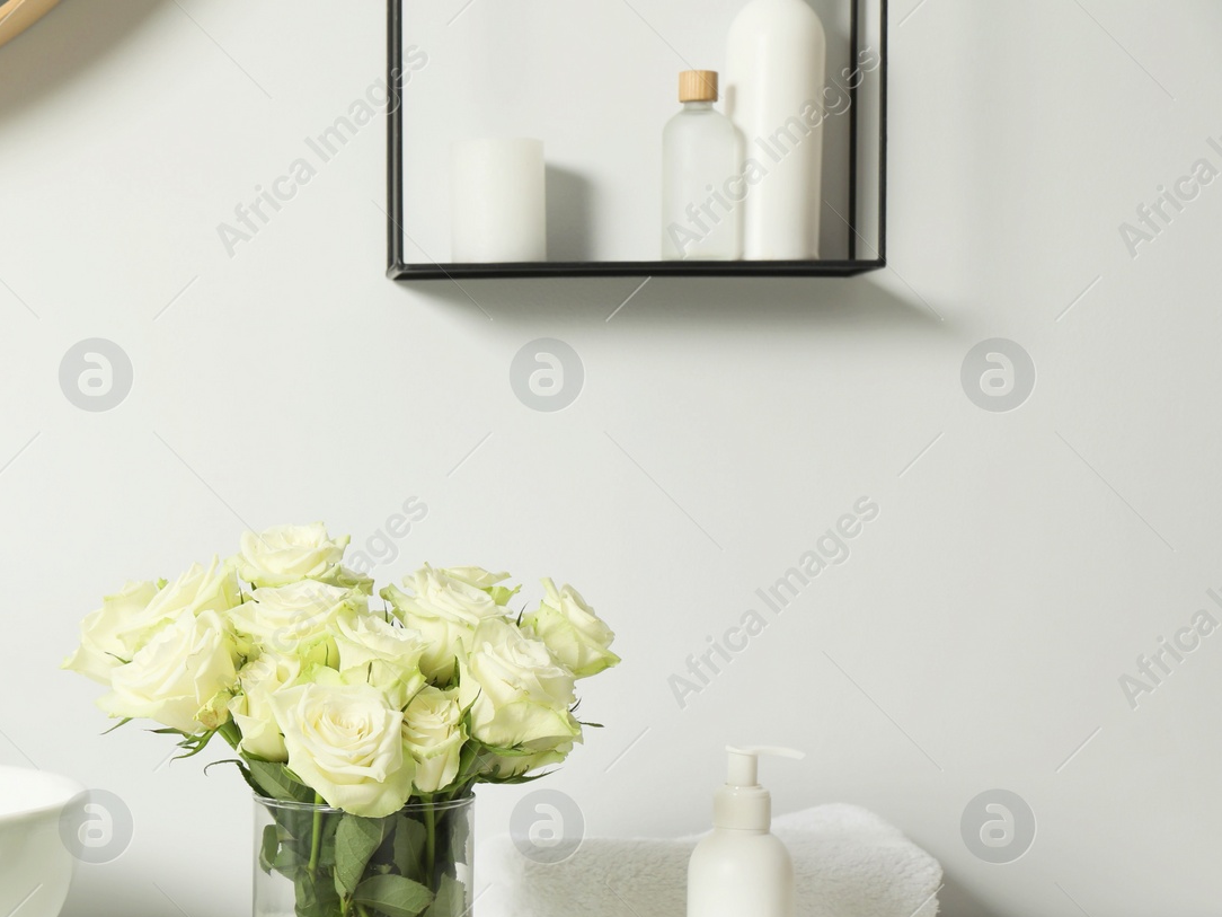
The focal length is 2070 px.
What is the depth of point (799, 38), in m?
1.277
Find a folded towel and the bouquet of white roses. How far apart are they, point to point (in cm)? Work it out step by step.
Folded towel: pixel (653, 879), depth ≈ 112.8 cm
Bouquet of white roses: pixel (352, 751), depth ≈ 91.7 cm
Gap in the image plane ≈ 18.8 cm
Depth gap = 112.8 - 91.7 = 21.1 cm
Straight-line distance = √(gap in the image plane² + depth gap²) = √(18.8² + 21.1²) = 28.3 cm
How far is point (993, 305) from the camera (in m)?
1.322
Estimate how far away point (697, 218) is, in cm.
128.8
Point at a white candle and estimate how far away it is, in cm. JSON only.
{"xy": [499, 201], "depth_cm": 127.1}
